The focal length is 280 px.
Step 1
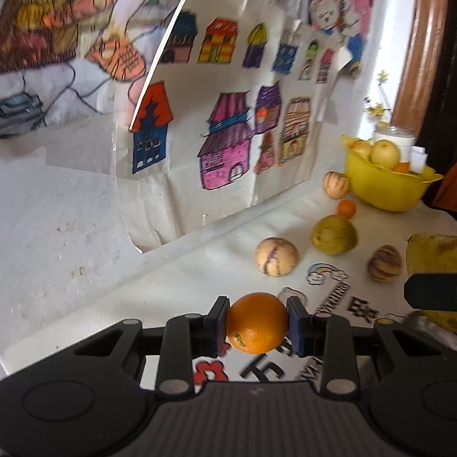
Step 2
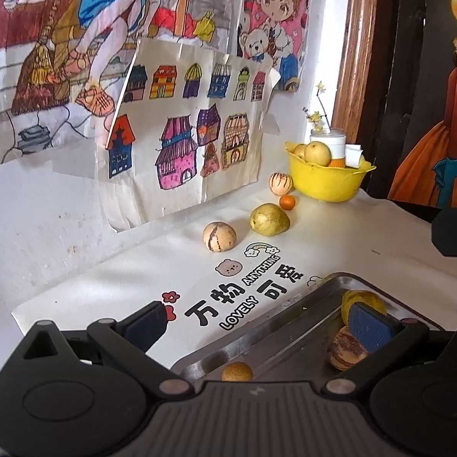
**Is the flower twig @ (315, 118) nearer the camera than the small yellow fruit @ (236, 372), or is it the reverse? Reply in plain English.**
The small yellow fruit, I think.

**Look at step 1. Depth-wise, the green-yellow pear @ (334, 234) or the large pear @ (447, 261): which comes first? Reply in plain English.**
Should be the large pear.

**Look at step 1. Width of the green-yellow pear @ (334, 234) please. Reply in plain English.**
Probably around 61 mm.

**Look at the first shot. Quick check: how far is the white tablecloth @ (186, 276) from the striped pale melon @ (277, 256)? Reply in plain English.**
roughly 103 mm

